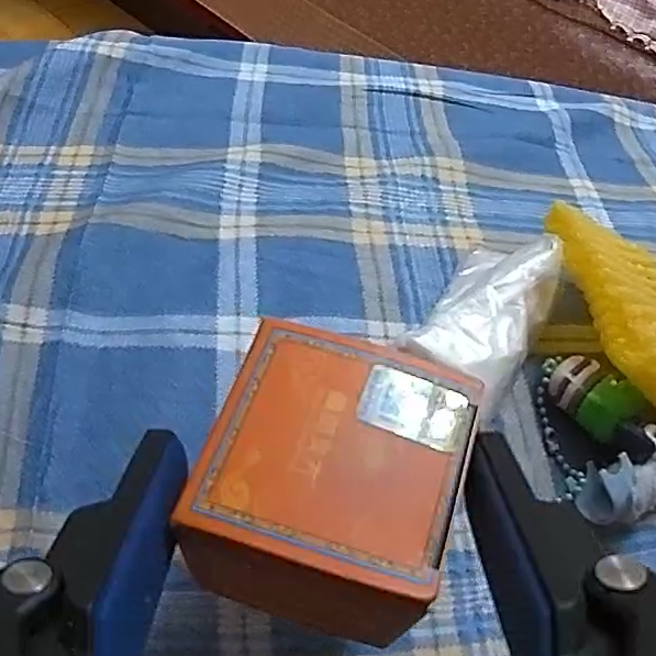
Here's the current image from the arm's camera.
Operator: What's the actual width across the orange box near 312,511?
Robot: 4.1 centimeters
